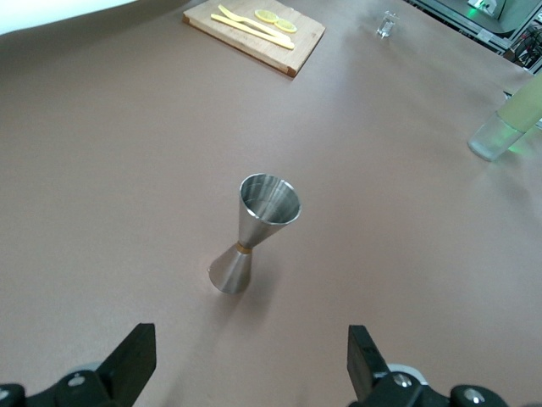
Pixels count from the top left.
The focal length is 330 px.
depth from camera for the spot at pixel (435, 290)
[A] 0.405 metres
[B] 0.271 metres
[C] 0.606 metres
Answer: [A]
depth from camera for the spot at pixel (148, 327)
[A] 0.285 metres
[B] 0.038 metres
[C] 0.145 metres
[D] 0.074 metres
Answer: [C]
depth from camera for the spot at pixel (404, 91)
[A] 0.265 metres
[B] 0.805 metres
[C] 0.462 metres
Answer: [B]
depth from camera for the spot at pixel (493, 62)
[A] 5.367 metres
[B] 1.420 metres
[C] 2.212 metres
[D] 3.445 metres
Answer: [B]
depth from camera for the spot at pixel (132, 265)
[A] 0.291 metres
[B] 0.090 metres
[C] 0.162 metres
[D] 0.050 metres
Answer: [A]
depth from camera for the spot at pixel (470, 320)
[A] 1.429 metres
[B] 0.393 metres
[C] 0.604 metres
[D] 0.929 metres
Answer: [B]
